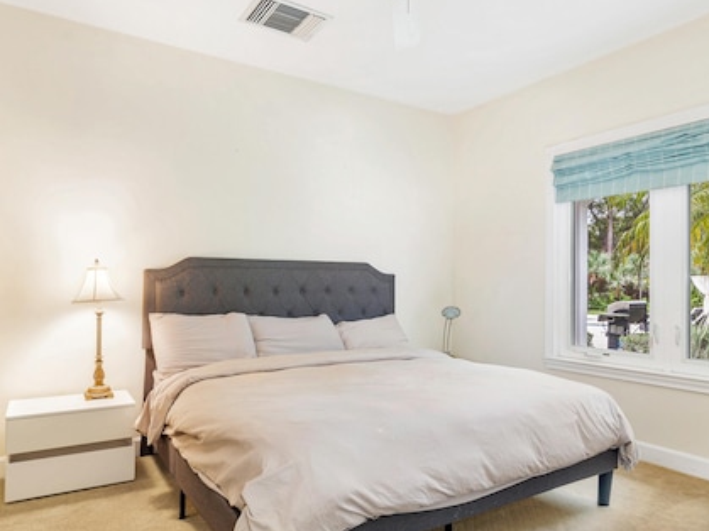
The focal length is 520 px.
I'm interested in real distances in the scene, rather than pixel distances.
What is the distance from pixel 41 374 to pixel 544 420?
9.04 ft

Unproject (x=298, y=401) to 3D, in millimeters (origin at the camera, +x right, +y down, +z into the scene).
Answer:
(-225, 553, 2111)

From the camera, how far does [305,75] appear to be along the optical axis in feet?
13.0

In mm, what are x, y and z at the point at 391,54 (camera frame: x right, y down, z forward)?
(255, -1420, 3606)

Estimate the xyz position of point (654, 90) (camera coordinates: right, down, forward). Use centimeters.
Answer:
(187, -109, 328)

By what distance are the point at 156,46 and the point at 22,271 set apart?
64.4 inches

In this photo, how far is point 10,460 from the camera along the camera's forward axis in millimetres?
2572

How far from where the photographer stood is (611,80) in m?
3.52

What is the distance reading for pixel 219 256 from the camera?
12.0 ft

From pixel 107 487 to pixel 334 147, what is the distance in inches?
109

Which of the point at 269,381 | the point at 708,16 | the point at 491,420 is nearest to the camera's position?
the point at 491,420

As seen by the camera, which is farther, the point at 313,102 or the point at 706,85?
the point at 313,102

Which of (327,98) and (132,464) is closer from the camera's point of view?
(132,464)

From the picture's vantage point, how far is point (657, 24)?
3.14 metres

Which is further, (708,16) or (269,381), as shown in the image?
(708,16)

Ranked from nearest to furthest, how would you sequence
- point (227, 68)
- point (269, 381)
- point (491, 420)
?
point (491, 420) → point (269, 381) → point (227, 68)

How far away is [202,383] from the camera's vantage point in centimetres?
257

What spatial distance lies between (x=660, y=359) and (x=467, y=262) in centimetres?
176

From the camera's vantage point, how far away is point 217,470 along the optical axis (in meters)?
1.83

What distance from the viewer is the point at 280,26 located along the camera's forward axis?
3.22 meters

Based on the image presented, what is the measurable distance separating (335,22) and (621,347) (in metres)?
2.80

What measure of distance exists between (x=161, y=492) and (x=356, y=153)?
2.81 metres

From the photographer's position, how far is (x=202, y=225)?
360cm
